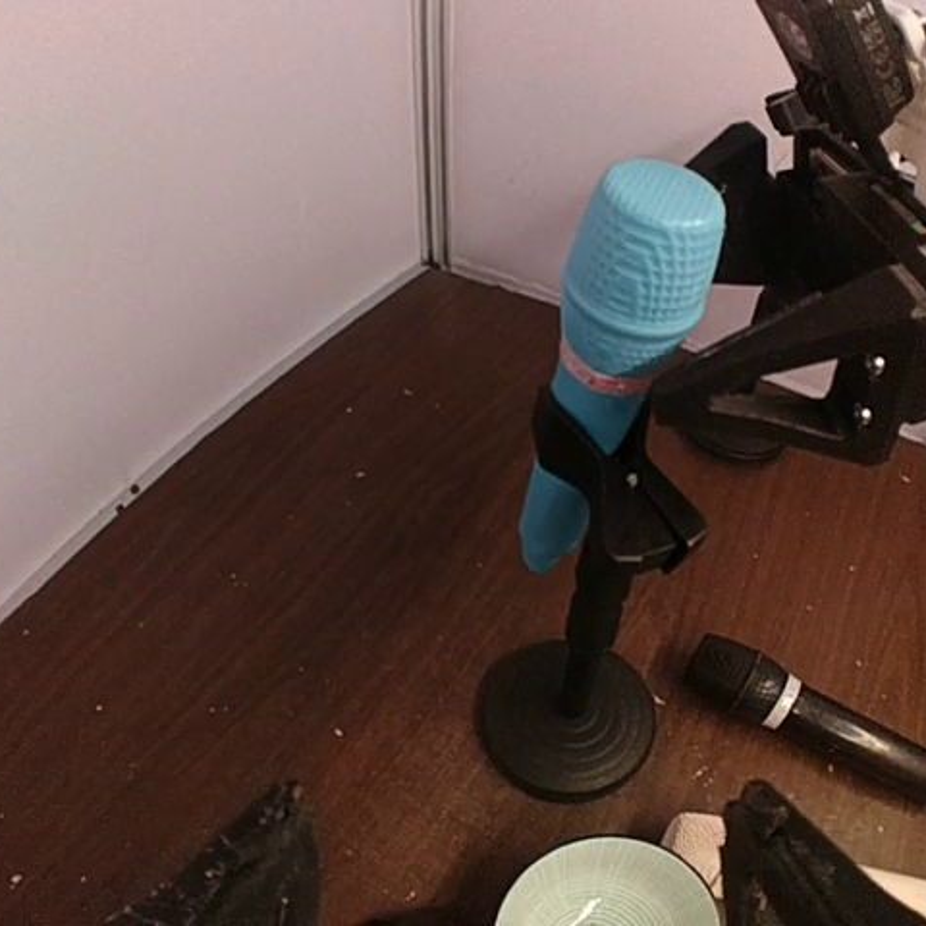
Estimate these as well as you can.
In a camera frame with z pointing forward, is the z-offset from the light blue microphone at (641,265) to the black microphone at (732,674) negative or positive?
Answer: Positive.
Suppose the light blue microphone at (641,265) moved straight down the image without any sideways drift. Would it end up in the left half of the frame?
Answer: No.
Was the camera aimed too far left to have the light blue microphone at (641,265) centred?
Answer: Yes.
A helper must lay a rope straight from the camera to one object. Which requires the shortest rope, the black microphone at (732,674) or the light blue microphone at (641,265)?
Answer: The light blue microphone.
